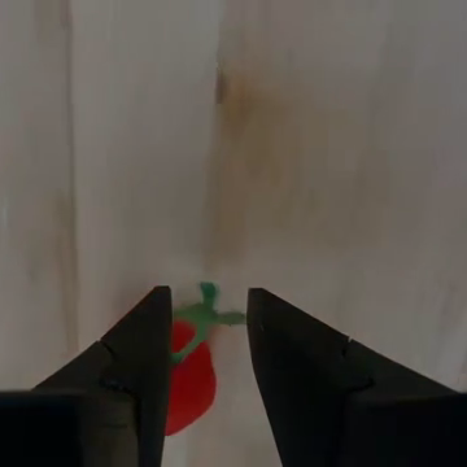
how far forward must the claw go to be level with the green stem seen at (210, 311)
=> Approximately 0.041 metres.
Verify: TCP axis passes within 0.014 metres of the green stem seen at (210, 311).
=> No
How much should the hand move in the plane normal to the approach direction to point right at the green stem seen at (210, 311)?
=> Right: 0.004 metres / down: 0.024 metres.
